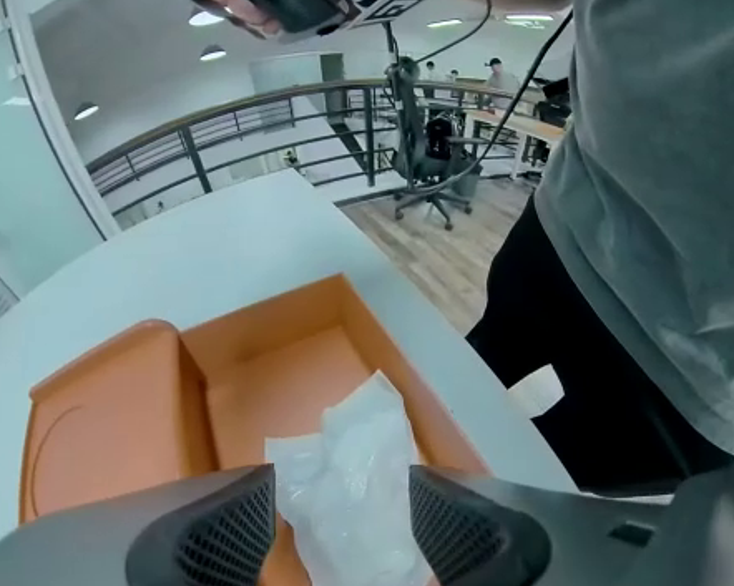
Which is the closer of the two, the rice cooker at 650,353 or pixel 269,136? Not visible.
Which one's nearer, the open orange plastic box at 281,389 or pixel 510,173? open orange plastic box at 281,389
